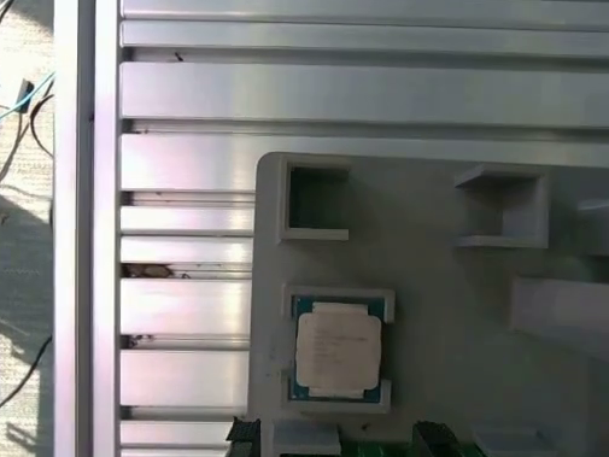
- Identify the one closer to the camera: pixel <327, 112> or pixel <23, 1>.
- pixel <327, 112>
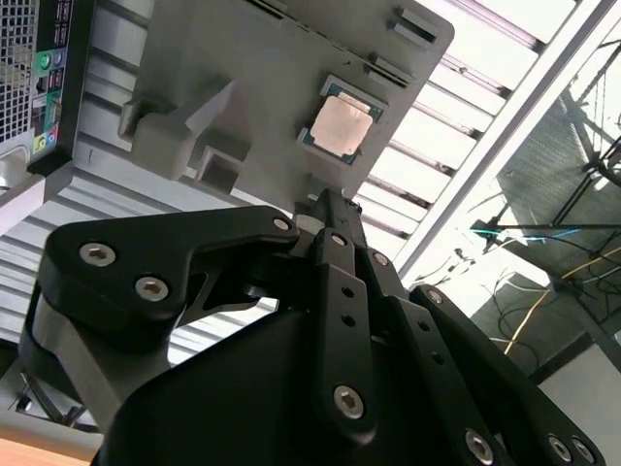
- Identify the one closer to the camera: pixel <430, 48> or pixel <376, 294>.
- pixel <376, 294>
